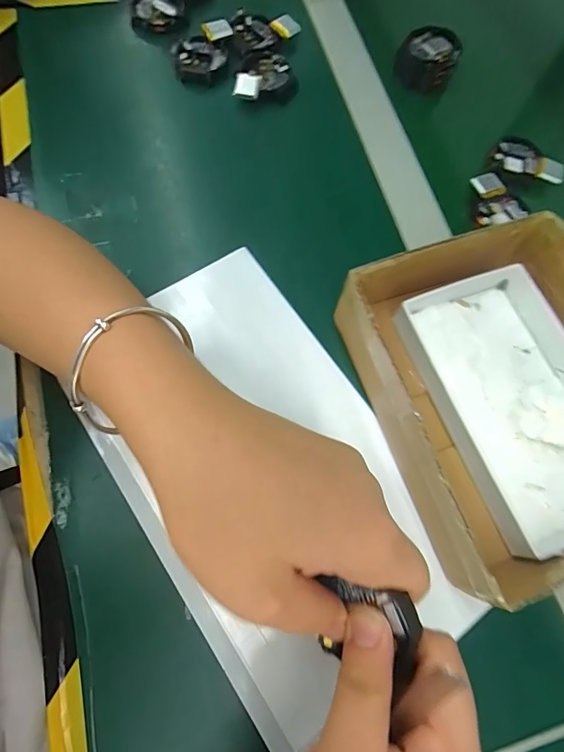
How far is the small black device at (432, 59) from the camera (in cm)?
39.4
